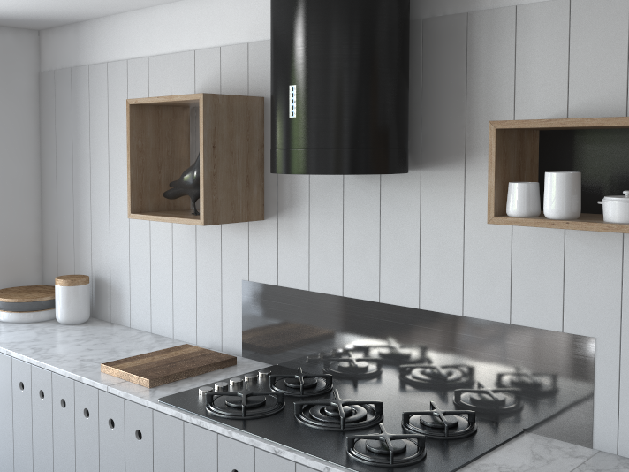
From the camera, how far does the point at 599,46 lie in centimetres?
203

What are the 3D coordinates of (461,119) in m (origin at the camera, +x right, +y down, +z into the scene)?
(0.43, -0.34, 2.31)

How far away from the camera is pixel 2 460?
3.19 metres

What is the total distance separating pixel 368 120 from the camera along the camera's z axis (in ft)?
7.06

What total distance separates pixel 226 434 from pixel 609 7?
154 centimetres

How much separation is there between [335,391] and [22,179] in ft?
7.25

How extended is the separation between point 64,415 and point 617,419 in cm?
186

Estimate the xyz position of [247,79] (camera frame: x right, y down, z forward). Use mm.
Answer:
(-251, -582, 2880)

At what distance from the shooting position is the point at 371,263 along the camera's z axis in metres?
2.57

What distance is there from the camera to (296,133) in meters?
2.18

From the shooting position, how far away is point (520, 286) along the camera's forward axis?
223 centimetres

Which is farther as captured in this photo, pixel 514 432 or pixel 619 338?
pixel 514 432

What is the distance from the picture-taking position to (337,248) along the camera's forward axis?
2.66 metres

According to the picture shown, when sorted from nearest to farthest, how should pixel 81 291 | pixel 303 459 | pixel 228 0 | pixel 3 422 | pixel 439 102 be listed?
pixel 303 459
pixel 439 102
pixel 228 0
pixel 3 422
pixel 81 291

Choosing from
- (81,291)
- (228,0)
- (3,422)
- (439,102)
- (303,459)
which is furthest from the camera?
(81,291)

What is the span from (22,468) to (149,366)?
30.9 inches

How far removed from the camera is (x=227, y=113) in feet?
8.87

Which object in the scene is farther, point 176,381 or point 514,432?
point 176,381

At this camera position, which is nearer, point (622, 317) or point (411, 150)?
point (622, 317)

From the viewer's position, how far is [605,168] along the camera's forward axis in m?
2.04

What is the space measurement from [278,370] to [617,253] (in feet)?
4.15

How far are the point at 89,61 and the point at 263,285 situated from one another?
1.48 meters

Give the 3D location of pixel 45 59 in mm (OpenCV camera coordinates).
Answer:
(-1355, -886, 3832)
